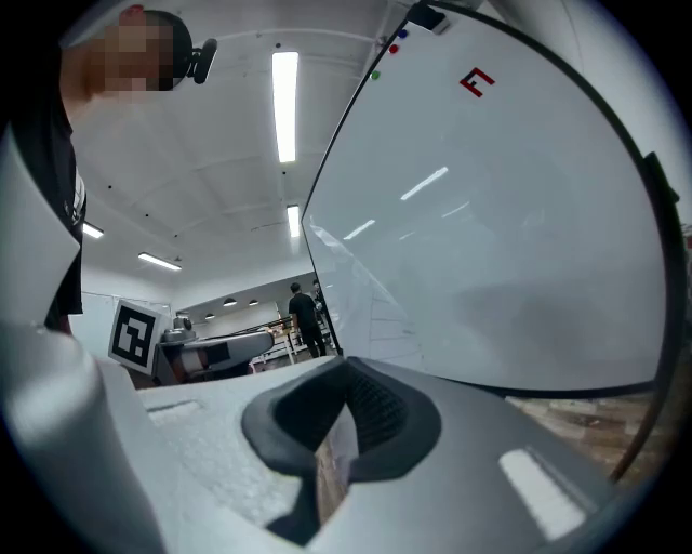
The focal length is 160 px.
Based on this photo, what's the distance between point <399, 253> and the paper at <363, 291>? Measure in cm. about 23.4 cm
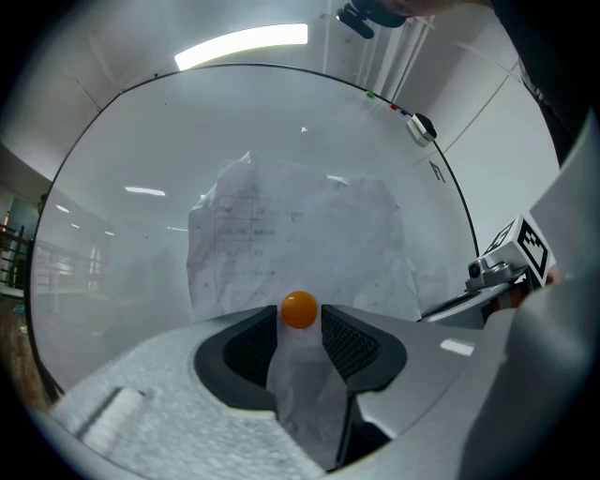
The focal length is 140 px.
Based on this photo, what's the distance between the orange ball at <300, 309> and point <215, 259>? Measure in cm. about 7.6 cm
